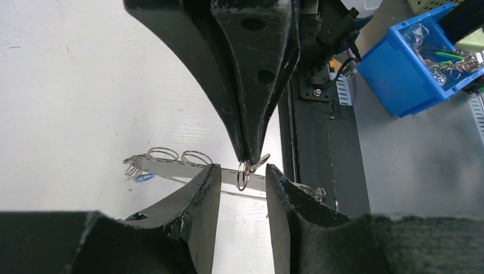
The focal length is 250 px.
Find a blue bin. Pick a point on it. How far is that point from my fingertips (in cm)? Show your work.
Where the fingertips would meet: pixel (242, 170), depth ~ 14.9 cm
Blue bin: pixel (399, 78), depth ~ 45.2 cm
Ahead = object depth - fingertip depth = 45.2 - 14.9 = 30.3 cm
Right of the fingertips ~ 28.5 cm
Down from the fingertips ~ -13.0 cm
Straight-line distance = sqrt(ahead**2 + right**2 + down**2) = sqrt(30.3**2 + 28.5**2 + (-13.0)**2) = 43.6 cm
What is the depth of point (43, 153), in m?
0.332
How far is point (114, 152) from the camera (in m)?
0.355
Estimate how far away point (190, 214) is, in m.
0.075
